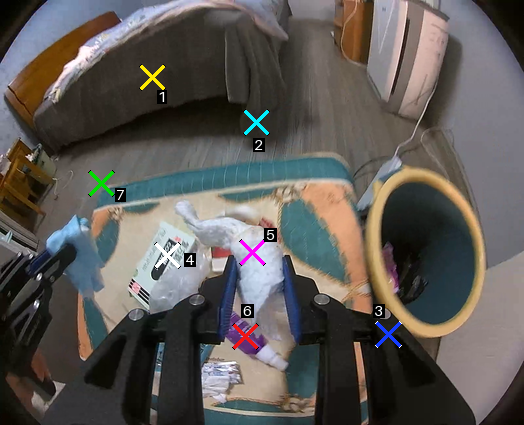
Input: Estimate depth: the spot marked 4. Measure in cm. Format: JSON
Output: {"result_cm": 26.4}
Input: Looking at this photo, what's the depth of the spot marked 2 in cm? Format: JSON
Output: {"result_cm": 67.8}
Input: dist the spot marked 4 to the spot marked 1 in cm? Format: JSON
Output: {"result_cm": 70.1}
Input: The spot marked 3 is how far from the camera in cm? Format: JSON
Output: {"result_cm": 5.3}
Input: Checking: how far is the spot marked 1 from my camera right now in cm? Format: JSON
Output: {"result_cm": 55.6}
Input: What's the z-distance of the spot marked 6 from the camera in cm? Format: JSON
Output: {"result_cm": 19.6}
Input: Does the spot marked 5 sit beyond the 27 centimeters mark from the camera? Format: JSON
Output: {"result": false}
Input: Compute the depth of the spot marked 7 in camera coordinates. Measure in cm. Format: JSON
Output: {"result_cm": 73.1}
